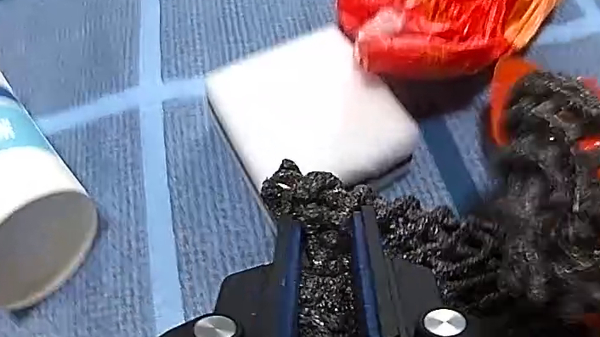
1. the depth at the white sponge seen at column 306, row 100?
170 millimeters
